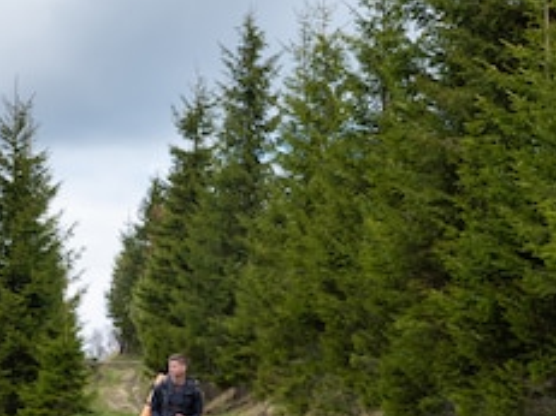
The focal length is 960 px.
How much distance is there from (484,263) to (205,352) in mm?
37295

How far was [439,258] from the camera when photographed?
2853 centimetres

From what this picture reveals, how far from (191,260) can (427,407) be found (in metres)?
32.7

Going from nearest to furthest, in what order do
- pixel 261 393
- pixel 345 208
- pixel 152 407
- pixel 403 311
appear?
pixel 152 407
pixel 403 311
pixel 345 208
pixel 261 393

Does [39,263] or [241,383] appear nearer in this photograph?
[39,263]

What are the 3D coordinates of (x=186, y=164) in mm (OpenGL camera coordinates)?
(-6461, 2999, -67039)

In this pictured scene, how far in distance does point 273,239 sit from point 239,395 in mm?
12646

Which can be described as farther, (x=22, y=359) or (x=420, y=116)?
(x=22, y=359)

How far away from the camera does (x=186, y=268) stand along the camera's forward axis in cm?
6379

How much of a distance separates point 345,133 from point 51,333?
1619 centimetres

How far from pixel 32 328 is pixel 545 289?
1105 inches

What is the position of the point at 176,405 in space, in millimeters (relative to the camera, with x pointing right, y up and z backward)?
(-2121, -4129, -19827)

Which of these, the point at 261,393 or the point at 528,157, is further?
the point at 261,393

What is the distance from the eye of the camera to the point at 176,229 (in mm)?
66612

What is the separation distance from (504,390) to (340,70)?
31.8 m

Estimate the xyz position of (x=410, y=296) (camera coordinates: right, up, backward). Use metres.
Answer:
(3.91, -2.69, -29.32)

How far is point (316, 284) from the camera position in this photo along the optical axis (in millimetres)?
40510

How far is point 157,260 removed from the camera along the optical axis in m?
67.7

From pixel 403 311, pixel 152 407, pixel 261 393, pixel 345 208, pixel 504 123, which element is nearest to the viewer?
pixel 152 407

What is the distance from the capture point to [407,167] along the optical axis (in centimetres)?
3133

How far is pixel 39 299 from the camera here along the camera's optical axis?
4428cm

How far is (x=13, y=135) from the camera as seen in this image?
153ft

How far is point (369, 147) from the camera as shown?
3963 centimetres
